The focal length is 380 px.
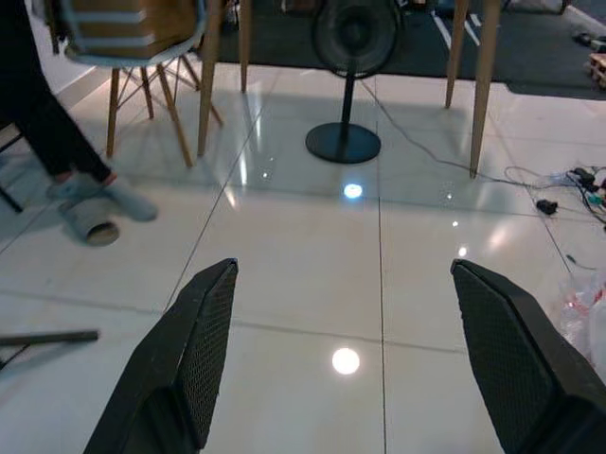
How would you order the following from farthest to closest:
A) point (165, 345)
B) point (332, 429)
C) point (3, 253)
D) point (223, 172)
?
point (223, 172) → point (3, 253) → point (332, 429) → point (165, 345)

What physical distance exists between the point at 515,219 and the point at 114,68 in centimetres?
135.6

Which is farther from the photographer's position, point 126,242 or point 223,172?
point 223,172

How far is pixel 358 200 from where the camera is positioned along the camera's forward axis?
1300 millimetres

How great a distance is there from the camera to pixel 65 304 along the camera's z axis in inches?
38.04

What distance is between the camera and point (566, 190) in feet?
4.458

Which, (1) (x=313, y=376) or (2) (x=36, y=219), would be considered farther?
(2) (x=36, y=219)

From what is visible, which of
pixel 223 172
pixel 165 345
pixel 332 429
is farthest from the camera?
pixel 223 172

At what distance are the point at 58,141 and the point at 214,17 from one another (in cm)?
61.2

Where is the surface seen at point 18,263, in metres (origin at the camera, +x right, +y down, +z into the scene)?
(-0.791, 0.116, 1.061)

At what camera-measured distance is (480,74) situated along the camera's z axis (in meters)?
1.234

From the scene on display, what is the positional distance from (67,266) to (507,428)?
3.943ft

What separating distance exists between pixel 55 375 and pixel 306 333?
0.560 metres

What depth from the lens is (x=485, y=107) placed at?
4.202 ft

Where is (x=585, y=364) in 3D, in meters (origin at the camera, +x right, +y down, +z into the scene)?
(0.053, 0.027, 0.072)

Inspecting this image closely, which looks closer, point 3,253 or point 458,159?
point 3,253

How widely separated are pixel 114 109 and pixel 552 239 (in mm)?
1513

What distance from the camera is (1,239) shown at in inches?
44.35

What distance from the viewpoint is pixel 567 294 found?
1010mm

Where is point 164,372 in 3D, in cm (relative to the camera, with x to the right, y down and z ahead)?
(-2.5, 2.7, 6.8)

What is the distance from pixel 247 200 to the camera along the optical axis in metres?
1.288

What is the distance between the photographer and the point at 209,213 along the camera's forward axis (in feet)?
4.051

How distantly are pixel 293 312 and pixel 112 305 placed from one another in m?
0.456
